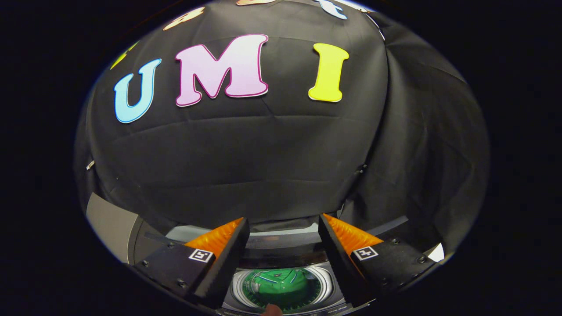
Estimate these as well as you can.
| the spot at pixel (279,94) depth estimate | 47 centimetres. |
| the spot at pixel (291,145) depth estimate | 60 centimetres. |
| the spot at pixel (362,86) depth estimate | 48 centimetres. |
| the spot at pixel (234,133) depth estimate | 53 centimetres. |
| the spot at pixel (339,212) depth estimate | 93 centimetres. |
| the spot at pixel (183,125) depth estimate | 46 centimetres. |
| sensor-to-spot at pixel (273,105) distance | 49 centimetres. |
